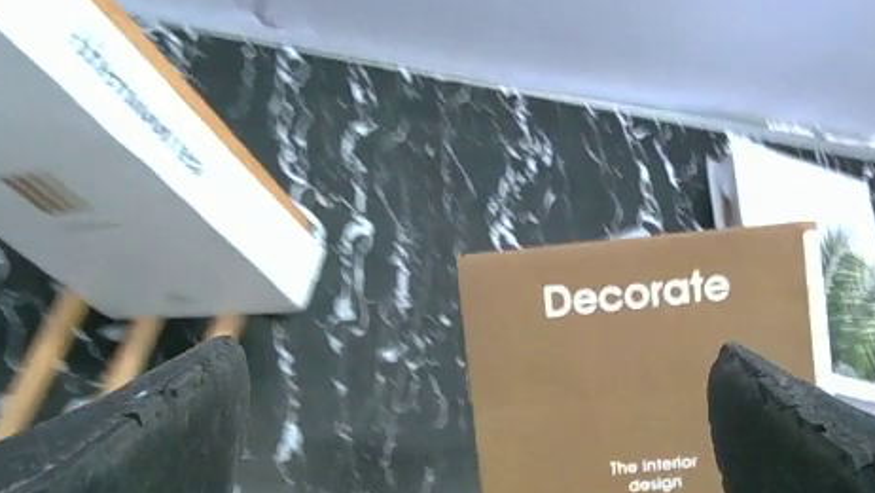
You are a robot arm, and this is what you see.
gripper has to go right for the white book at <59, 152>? no
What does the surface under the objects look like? It is a dark, marble-patterned surface with white veins.
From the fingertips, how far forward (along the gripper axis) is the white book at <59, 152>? Roughly 19.4 cm ahead of the tips.
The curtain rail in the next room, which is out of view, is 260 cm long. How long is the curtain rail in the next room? 260 cm
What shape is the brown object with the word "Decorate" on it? Rectangular
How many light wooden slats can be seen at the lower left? Three
